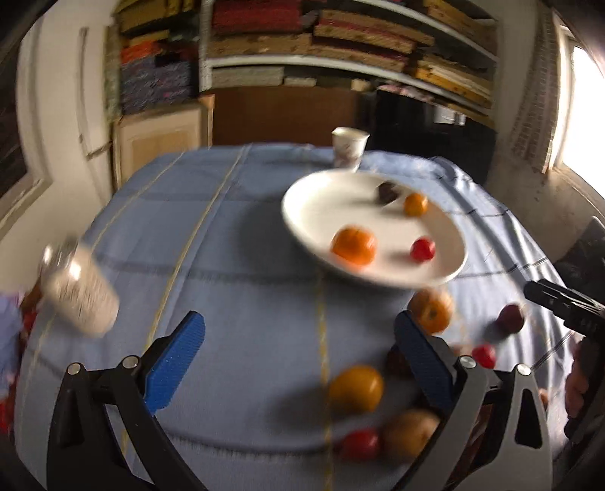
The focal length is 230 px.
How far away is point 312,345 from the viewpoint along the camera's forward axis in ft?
0.612

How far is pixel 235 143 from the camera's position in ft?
3.808

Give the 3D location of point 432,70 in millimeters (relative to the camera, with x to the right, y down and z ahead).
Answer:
(769, -1036, 878)

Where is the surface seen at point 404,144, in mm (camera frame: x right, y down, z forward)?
(592, -595, 1125)

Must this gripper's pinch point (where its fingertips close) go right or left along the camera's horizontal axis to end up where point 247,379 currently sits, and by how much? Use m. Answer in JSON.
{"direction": "left", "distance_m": 0.041}

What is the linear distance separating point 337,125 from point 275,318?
48.14 inches

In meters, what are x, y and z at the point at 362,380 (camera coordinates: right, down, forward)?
(0.042, 0.089, 0.135)

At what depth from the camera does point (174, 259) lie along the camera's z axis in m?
0.247

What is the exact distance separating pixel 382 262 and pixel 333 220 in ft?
0.311

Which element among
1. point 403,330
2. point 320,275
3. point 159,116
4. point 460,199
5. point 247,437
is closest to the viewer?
point 403,330

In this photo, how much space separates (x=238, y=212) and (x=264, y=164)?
197mm

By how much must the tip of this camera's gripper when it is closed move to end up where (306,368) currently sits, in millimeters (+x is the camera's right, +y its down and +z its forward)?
(6, 62, 39)

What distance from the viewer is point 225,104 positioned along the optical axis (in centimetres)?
103.5

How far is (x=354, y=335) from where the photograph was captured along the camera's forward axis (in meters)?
0.195

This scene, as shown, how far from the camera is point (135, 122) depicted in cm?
94.1

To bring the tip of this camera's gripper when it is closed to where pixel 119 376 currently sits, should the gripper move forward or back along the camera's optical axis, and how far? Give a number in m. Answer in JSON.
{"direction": "back", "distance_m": 0.079}

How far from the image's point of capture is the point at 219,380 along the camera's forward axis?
155mm

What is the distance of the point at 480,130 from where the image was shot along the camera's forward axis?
1.024 meters

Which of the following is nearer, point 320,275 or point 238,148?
point 320,275

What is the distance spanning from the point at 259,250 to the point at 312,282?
75 mm

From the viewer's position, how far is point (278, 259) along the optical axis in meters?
0.261

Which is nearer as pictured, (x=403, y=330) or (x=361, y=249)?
(x=403, y=330)

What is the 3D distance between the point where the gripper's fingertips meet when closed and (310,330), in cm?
7.7

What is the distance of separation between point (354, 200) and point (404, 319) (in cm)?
29.0

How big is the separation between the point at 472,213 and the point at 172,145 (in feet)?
4.398

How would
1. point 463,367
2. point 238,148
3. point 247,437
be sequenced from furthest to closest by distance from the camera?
point 238,148, point 247,437, point 463,367

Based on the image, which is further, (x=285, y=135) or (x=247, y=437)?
(x=285, y=135)
